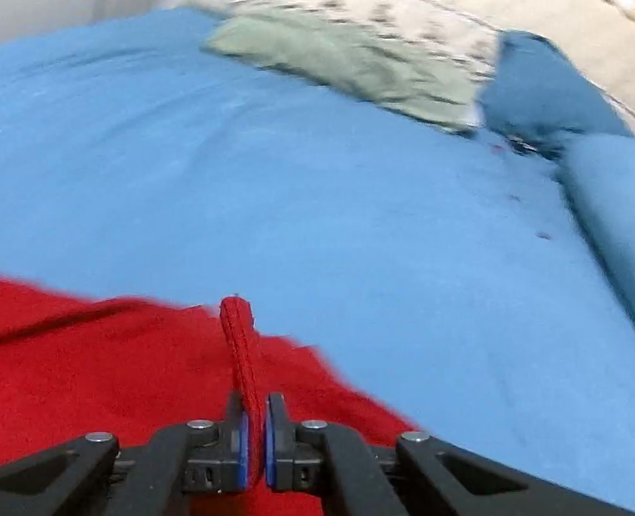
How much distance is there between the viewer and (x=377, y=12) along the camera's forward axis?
1.22 meters

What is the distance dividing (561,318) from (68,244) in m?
0.54

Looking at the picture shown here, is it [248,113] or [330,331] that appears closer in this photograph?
[330,331]

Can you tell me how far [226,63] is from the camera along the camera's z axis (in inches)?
37.28

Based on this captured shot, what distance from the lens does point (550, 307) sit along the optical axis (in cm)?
52.7

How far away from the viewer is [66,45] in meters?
0.75

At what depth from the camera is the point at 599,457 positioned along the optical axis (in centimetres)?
33.1

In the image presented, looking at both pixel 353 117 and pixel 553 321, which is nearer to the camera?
pixel 553 321

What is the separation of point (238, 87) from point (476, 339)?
0.63 metres

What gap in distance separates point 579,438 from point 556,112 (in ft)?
3.98

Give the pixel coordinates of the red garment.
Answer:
(239, 345)

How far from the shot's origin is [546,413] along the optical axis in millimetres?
366

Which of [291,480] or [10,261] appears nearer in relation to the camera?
[291,480]

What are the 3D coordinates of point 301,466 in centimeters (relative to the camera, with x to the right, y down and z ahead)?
(-0.3, 4.3, 9.0)

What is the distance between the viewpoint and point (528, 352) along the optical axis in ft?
1.44

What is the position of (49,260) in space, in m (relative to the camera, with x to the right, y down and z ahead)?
(-0.210, -0.002, 0.323)

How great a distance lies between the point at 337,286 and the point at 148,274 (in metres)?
0.17

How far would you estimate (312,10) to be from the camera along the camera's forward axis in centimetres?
122.7
